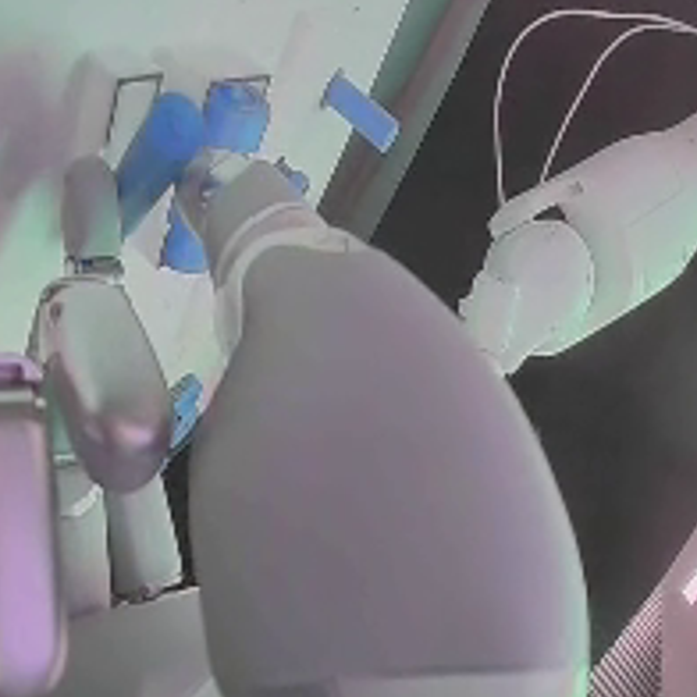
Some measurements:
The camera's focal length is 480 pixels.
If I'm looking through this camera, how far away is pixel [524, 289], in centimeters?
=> around 40.0 cm
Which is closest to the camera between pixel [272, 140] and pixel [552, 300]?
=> pixel [272, 140]
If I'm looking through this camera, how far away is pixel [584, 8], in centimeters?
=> around 63.8 cm
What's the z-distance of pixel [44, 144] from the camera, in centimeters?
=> around 11.0 cm
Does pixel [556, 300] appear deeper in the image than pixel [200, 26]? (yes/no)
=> yes
